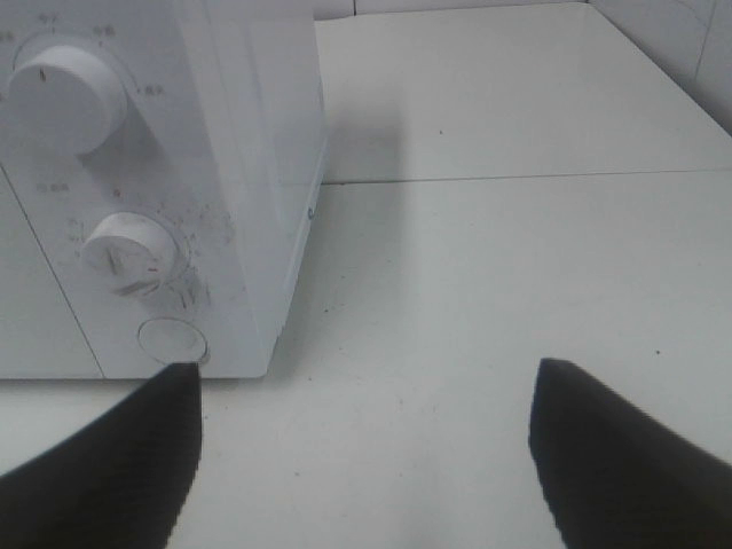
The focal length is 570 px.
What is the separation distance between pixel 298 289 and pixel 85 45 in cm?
22.7

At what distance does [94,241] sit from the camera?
9.67 inches

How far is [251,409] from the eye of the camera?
0.323 metres

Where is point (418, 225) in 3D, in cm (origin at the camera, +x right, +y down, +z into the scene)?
(4.3, -4.0, 46.5)

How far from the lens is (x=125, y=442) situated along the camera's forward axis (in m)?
0.086

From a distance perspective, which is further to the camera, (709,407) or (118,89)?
(709,407)

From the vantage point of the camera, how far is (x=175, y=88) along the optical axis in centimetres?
21.8

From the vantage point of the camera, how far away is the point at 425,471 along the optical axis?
286 millimetres

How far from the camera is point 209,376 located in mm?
320

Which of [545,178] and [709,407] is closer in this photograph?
[709,407]

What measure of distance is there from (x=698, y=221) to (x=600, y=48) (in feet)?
1.452

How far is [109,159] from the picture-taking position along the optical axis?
0.238m

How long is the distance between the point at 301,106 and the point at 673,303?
11.37 inches

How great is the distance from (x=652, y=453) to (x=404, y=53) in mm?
824

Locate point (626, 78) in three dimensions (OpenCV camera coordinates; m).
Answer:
(0.317, -0.239, 0.694)

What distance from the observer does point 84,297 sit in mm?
288

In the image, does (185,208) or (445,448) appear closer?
(185,208)

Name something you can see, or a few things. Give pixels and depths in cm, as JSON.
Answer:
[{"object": "button", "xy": [171, 340], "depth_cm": 30.4}]
